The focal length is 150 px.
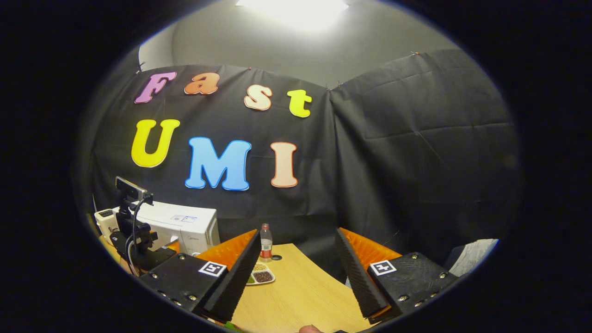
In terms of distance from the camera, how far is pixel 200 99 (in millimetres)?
675

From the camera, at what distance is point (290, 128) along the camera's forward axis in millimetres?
945

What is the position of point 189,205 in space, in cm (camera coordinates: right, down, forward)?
(-57.3, 21.5, 61.3)

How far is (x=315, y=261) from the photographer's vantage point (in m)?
0.83

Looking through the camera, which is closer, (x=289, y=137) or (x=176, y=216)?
(x=176, y=216)

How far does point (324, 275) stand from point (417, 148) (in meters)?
0.75

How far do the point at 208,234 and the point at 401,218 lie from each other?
854 millimetres

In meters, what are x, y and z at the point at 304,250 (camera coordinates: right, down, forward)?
(0.042, 0.604, 0.832)

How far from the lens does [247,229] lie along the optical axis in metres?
0.74

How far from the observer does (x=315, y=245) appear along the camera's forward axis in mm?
862

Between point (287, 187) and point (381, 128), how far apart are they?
67.3 cm

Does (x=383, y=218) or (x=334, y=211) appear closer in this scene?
(x=383, y=218)

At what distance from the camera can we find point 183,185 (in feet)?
2.00

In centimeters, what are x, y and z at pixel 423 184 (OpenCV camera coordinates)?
(57.3, 7.7, 49.2)

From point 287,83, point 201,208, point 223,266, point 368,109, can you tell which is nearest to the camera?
point 223,266

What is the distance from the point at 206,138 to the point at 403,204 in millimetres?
1110

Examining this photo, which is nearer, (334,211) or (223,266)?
(223,266)

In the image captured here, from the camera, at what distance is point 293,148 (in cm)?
92.9

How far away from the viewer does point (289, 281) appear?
396mm

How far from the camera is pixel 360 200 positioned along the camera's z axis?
2.558ft

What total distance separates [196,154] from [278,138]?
503mm

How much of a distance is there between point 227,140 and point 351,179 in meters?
0.77

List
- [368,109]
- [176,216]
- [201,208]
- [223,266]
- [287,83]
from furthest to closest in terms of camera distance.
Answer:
[287,83]
[368,109]
[201,208]
[176,216]
[223,266]
